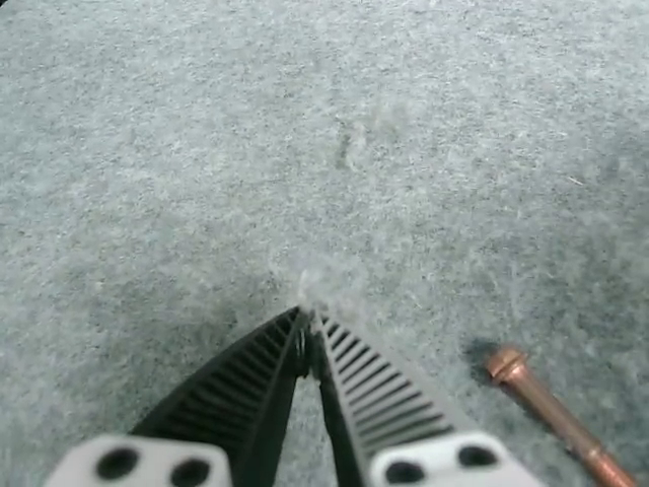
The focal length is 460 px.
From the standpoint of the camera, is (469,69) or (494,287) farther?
(469,69)

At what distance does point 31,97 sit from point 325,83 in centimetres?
21.9

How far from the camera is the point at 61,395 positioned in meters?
0.198

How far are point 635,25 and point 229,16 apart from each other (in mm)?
303

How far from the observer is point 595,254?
0.210 m

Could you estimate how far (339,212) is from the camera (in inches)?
9.50

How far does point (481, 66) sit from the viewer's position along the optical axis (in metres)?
0.304

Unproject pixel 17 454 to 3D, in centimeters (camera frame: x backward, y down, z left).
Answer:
(-18.5, 8.5, 12.4)

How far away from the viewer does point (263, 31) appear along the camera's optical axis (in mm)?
360

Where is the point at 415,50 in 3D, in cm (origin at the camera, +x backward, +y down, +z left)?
(-32.4, -13.6, -6.4)

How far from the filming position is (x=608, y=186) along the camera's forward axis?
23.2cm

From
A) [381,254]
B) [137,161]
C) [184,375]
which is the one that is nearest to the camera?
[184,375]

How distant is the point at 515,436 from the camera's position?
0.169 m

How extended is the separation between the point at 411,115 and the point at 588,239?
4.89 inches

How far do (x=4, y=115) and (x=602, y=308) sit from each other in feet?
1.290

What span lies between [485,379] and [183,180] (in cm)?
19.3

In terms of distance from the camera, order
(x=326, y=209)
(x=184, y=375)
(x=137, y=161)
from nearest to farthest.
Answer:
(x=184, y=375)
(x=326, y=209)
(x=137, y=161)

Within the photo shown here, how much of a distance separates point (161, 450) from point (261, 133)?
237 mm

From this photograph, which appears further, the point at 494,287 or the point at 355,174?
the point at 355,174

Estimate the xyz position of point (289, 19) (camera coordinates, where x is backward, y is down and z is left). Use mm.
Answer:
(-367, -179, 28)

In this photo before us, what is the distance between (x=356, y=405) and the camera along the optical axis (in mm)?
92

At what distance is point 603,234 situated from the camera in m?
0.215
